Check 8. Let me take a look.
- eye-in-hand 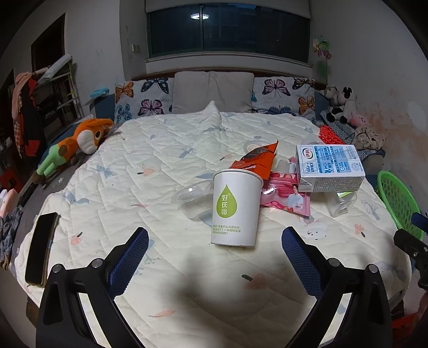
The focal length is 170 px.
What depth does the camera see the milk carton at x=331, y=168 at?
About 7.3 inches.
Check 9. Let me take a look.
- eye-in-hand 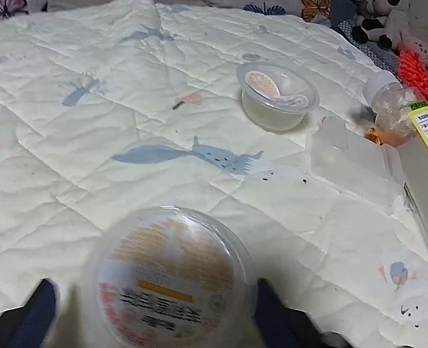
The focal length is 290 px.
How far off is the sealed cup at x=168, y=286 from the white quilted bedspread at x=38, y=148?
About 5.7 inches.
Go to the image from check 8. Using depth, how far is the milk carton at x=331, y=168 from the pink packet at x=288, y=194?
About 3.0 inches.
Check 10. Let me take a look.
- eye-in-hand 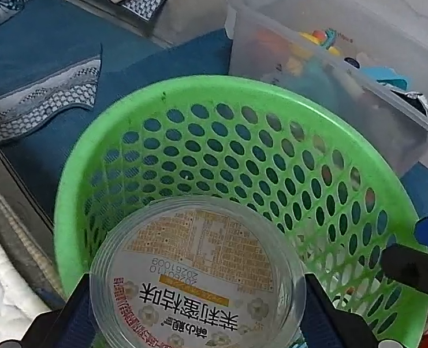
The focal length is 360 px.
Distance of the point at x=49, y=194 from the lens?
About 21.1 inches.
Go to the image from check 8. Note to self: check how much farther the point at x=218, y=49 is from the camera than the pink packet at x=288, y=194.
About 49.9 inches.
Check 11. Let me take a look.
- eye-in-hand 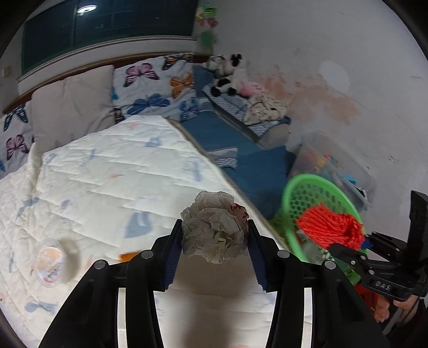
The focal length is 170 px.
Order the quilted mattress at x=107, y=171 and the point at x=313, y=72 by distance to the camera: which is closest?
The quilted mattress at x=107, y=171.
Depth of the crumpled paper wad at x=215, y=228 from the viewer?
About 4.1 inches.
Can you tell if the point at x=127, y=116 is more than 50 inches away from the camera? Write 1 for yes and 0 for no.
0
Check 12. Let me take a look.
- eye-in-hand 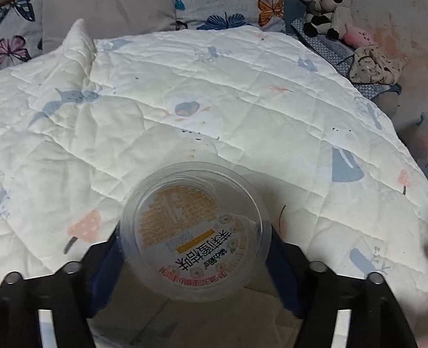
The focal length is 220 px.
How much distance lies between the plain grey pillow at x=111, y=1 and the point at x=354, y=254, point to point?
About 38.2 inches.
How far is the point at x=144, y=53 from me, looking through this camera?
About 9.6 inches.
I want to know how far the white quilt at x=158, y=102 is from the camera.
About 7.4 inches.
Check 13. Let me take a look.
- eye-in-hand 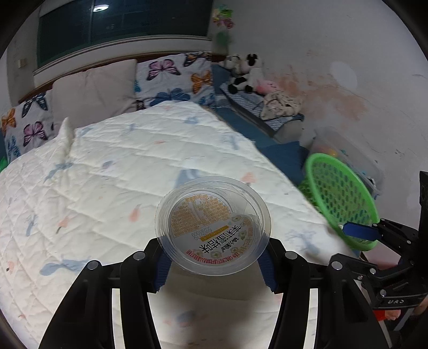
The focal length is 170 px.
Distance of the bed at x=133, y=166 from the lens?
About 9.9 inches.
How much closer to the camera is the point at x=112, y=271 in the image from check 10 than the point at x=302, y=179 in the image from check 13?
25.6 inches.
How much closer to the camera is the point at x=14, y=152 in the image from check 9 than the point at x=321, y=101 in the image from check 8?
35.9 inches.
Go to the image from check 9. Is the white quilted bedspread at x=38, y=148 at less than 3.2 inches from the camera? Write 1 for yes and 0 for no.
0
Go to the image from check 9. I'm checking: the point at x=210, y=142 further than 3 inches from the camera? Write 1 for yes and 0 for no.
1
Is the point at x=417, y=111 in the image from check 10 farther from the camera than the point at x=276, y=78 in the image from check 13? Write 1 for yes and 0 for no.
0
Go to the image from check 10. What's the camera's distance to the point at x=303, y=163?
About 13.1 inches.
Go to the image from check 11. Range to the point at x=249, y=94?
About 37.5 inches.
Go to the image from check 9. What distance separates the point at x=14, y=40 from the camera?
About 11.7 inches.
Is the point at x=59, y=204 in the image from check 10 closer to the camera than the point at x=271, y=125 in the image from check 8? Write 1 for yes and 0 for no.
1
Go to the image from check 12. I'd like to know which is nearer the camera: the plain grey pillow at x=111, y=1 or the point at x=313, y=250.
The point at x=313, y=250.
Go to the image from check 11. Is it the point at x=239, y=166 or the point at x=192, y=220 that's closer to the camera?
The point at x=192, y=220.
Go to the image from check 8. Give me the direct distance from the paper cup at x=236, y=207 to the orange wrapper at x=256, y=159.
About 4.0 inches.
